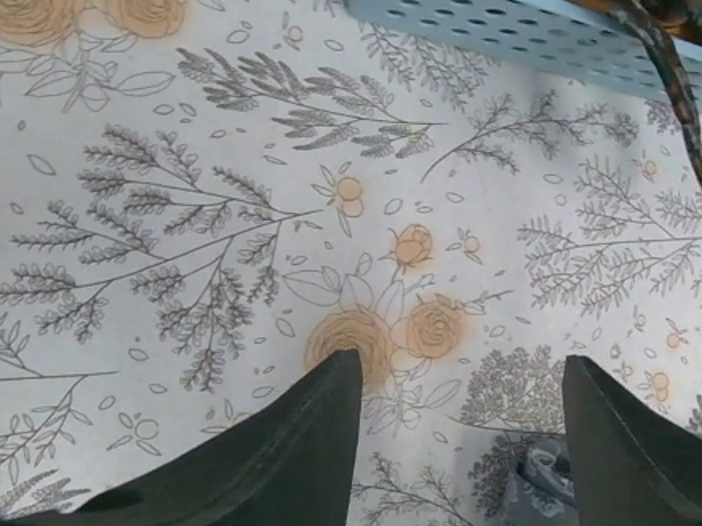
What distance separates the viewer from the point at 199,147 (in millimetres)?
287

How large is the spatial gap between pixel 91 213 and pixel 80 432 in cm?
8.2

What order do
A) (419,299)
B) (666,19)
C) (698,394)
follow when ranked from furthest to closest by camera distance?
(698,394), (419,299), (666,19)

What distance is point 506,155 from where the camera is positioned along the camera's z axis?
327 mm

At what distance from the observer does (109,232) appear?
278mm

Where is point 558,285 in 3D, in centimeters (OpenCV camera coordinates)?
(10.5, 1.1, 33.6)

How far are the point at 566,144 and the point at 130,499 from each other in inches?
11.96

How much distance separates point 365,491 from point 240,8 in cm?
21.1

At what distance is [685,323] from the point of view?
0.36 metres

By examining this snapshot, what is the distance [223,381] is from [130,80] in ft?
0.40

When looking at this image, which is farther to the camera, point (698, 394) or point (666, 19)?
point (698, 394)

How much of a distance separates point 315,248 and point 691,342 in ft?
0.73

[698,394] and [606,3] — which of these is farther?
[698,394]

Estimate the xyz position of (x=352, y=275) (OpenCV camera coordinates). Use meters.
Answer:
(0.002, 0.006, 0.305)

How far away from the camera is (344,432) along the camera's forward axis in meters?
0.13

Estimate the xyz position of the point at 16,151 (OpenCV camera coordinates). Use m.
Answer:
(-0.116, -0.039, 0.269)

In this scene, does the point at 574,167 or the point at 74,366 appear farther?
the point at 574,167

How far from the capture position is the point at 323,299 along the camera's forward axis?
30.1 cm

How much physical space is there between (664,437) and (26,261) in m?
0.24

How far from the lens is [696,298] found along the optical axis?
0.36 metres

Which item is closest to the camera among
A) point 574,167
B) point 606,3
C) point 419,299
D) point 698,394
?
point 606,3

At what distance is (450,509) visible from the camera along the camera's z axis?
1.046 ft

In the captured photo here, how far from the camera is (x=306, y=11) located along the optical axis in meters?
0.30
